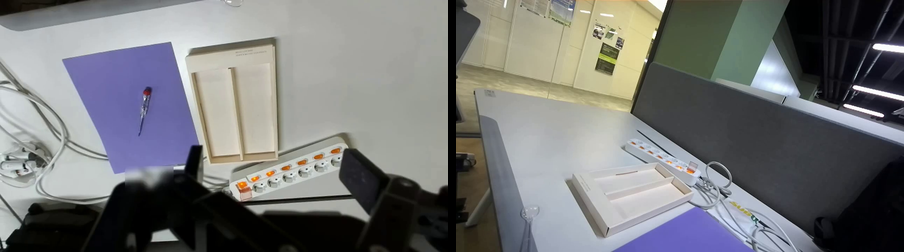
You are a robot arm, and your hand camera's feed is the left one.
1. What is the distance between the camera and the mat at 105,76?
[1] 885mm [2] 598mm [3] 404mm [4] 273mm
2
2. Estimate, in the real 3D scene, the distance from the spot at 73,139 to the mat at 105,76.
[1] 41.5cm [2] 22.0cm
2
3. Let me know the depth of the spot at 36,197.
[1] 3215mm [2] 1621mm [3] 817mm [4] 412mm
3
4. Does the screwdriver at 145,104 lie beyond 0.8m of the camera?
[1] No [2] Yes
1
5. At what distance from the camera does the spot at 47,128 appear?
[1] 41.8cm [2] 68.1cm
2
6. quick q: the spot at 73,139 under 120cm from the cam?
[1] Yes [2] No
1
